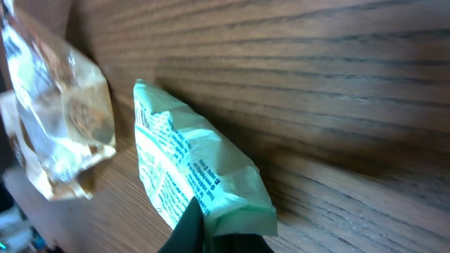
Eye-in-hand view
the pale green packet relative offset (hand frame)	left 0.01 m, up 0.02 m and forward 0.01 m
